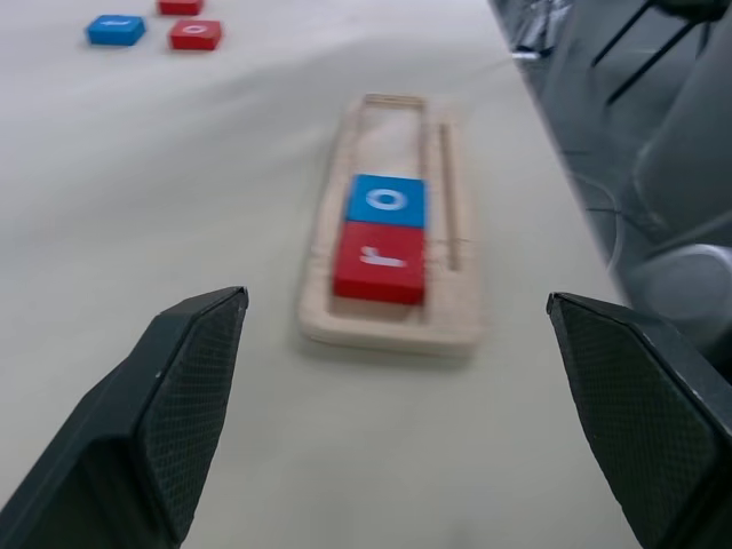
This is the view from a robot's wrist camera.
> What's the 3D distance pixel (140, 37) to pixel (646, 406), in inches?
around 14.5 inches
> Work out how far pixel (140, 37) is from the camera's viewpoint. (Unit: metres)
around 0.310 metres
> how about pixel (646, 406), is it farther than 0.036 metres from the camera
yes
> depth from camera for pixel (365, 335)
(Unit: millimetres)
around 145 millimetres
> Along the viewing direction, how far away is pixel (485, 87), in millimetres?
around 282 millimetres
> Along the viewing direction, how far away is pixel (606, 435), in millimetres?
around 79 millimetres
